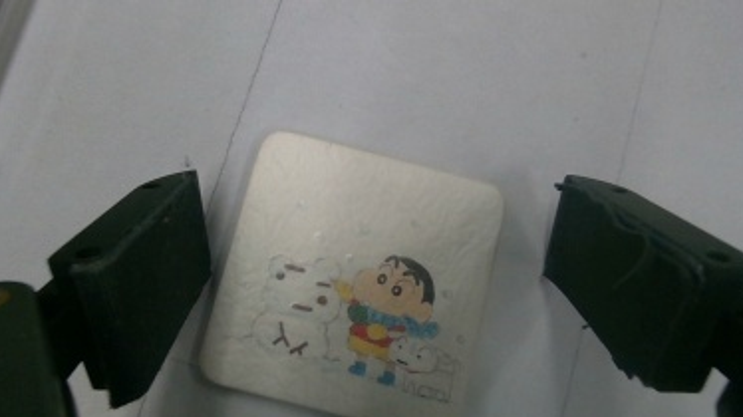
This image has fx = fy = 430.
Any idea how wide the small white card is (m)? 0.057
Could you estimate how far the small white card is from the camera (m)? 0.094
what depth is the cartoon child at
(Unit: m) 0.095
